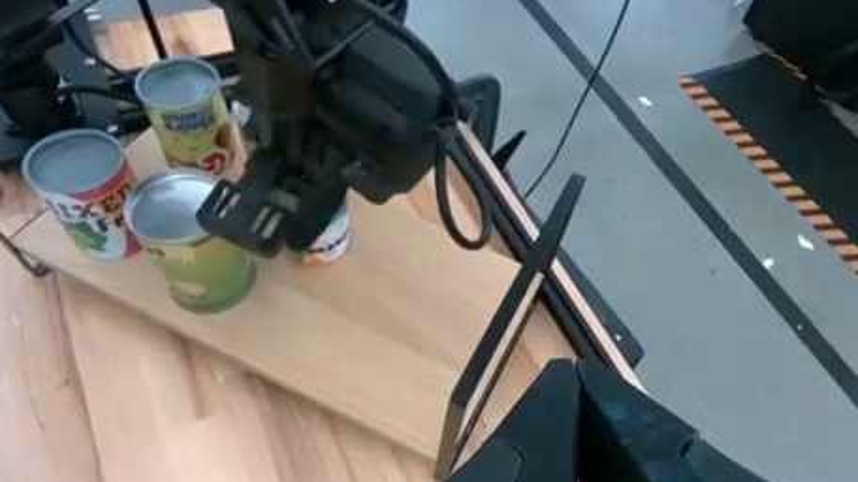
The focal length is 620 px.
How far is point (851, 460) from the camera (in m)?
1.529
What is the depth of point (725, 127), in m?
2.176
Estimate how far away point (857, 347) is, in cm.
172.3
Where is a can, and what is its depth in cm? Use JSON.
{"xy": [78, 170], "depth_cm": 45.2}
